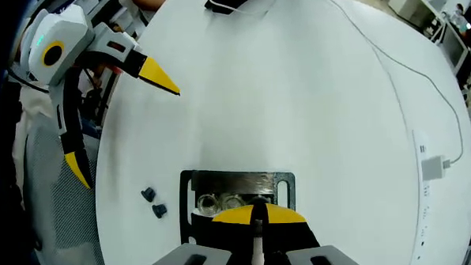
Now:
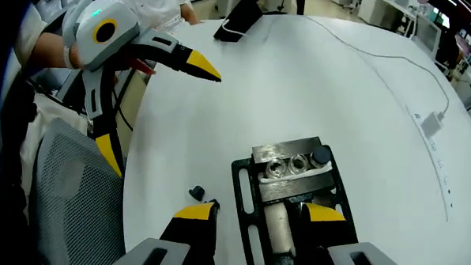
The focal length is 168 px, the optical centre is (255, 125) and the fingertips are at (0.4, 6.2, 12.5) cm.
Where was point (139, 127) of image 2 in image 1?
[113, 111]
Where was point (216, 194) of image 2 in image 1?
[165, 198]
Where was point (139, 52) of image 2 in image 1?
[97, 58]
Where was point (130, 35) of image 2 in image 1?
[83, 44]
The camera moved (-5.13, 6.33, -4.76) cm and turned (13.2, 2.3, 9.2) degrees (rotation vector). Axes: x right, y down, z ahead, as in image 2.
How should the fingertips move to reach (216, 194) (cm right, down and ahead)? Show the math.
Match in image 1: (165, 198)
Lens distortion: too large to triangulate
Estimated depth ~ 19.3 cm
Right of the camera ~ -5.0 cm
Down from the camera ~ 8.6 cm
From the fingertips = (right, down, depth) - fingertips = (-5.0, 8.6, 19.3) - (0.4, 6.2, 12.5) = (-5.4, 2.4, 6.8) cm
Between the fingers? no
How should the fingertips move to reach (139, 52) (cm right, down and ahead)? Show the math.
Match in image 1: (97, 58)
Lens distortion: significant, but it mostly cancels in the depth
Corrected for the turn = (97, 58) rotated by (-13.2, -2.3, -9.2) degrees = (86, 124)
Shift in y = 124 - 52 = 72 px
Pixels from centre = 124 - 125 = -1 px
Depth = (focal length * move down - pixels from centre * move ahead) / shift = (168 * 6.33 - (-1) * (-4.76)) / 72 = (1063.44 - 4.76) / 72 = 1058.68 / 72 = 14.7 cm
Right of the camera ~ -13.6 cm
Down from the camera ~ -8.5 cm
From the fingertips = (right, down, depth) - fingertips = (-13.6, -8.5, 14.7) - (0.4, 6.2, 12.5) = (-14.0, -14.7, 2.2) cm
Between the fingers? no
